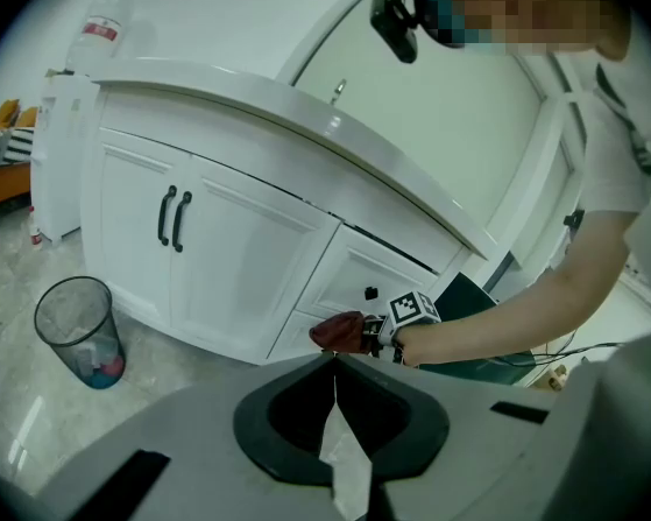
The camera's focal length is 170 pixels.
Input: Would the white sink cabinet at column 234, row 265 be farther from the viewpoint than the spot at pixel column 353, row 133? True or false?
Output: true
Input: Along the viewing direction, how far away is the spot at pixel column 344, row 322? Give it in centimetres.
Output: Roughly 38.7 cm from the viewpoint.
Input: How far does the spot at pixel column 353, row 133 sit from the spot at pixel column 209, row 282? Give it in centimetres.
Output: It comes to 37.2 cm.
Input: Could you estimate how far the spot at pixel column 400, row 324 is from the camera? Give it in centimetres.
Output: Roughly 29.8 cm from the viewpoint.
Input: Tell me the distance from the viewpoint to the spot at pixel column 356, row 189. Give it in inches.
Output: Depth: 11.0 in.
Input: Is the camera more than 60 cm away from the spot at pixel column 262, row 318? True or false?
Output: false
